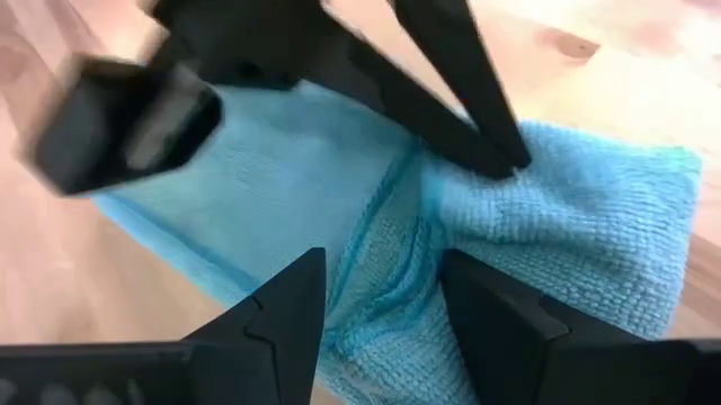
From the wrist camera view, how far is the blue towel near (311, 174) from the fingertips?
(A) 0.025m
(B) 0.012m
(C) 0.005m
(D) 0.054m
D
